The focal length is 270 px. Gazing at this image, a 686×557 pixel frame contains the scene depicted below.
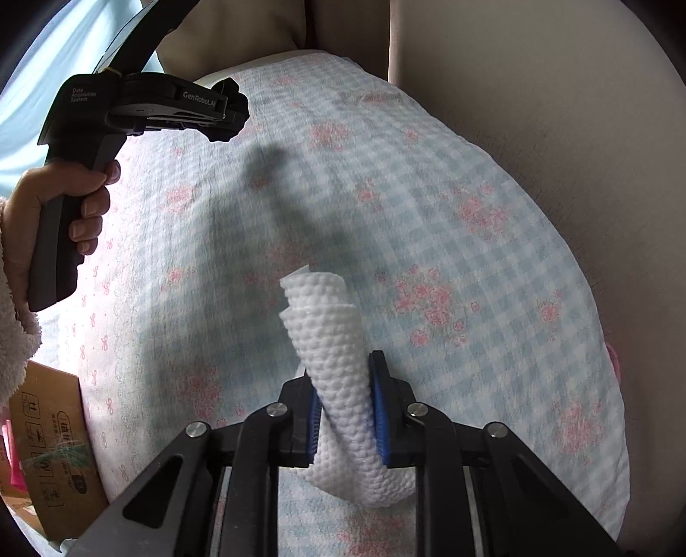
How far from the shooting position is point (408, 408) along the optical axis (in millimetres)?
76

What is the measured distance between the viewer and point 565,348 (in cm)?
14.4

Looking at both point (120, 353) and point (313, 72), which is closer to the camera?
point (120, 353)

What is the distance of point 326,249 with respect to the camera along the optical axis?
0.197 metres

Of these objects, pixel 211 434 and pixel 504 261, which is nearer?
pixel 211 434

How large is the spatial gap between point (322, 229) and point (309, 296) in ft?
0.371

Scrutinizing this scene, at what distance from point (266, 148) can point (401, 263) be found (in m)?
0.195

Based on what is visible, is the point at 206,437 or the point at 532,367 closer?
the point at 206,437

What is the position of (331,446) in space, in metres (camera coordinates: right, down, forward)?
(-0.005, 0.069, 0.093)

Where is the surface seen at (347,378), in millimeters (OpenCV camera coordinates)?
(1, 36, 92)

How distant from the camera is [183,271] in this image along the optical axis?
7.93 inches

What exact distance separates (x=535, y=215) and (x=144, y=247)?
37.4 centimetres

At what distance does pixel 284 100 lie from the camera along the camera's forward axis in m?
0.302

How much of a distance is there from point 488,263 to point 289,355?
0.159 metres

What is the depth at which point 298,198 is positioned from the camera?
220mm

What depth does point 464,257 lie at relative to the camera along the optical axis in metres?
0.185

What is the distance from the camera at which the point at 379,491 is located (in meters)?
0.084
